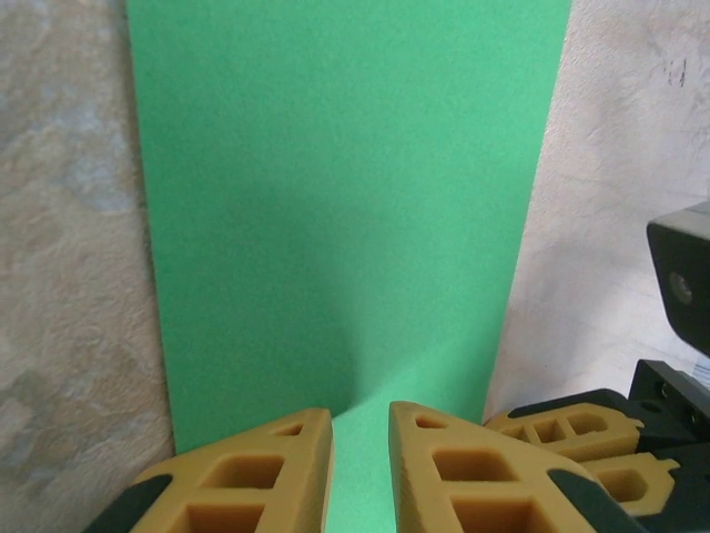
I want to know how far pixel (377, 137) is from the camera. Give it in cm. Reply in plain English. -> The camera sees pixel (377, 137) at a depth of 7.9 cm.
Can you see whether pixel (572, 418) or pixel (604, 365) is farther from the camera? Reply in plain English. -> Comparing pixel (572, 418) with pixel (604, 365), the object at greater depth is pixel (604, 365).
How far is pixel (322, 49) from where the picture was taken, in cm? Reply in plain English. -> The camera is separated from pixel (322, 49) by 6.7 cm.
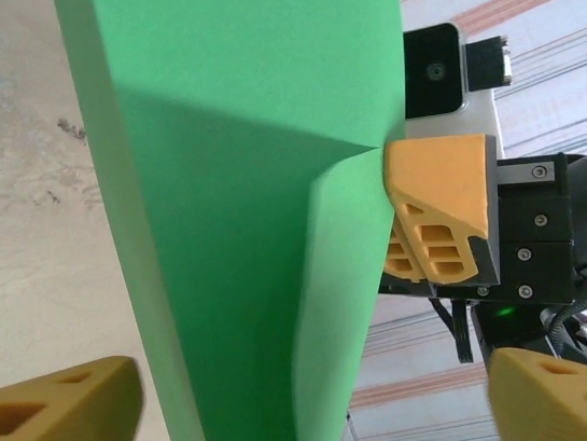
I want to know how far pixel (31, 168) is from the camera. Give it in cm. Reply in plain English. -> The camera sees pixel (31, 168) at a depth of 32.3 cm.
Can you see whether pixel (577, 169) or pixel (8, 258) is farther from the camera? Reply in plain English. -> Comparing pixel (577, 169) with pixel (8, 258), the object at greater depth is pixel (8, 258).
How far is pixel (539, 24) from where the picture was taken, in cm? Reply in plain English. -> The camera is separated from pixel (539, 24) by 57.4 cm.
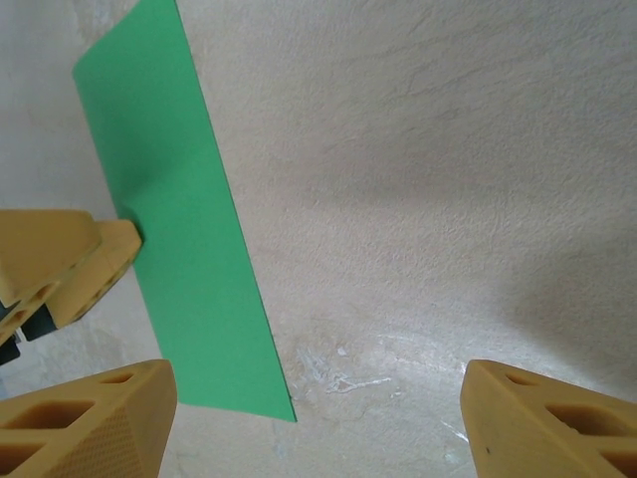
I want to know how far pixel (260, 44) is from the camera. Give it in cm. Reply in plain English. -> The camera sees pixel (260, 44) at a depth of 13.6 cm.
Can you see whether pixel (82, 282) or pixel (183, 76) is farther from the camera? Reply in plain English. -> Comparing pixel (82, 282) with pixel (183, 76), the object at greater depth is pixel (82, 282).
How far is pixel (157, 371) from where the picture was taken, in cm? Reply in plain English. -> The camera is separated from pixel (157, 371) by 8.6 cm.
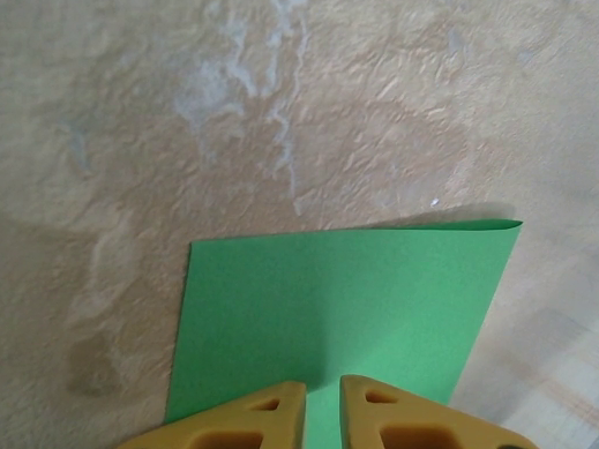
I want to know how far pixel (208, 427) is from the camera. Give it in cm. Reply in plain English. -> The camera sees pixel (208, 427) at a depth of 7.1 cm.
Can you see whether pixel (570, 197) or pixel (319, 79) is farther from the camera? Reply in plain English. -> Comparing pixel (570, 197) with pixel (319, 79), the object at greater depth is pixel (570, 197).
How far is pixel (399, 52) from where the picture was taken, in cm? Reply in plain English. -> The camera is separated from pixel (399, 52) by 7.2 cm.
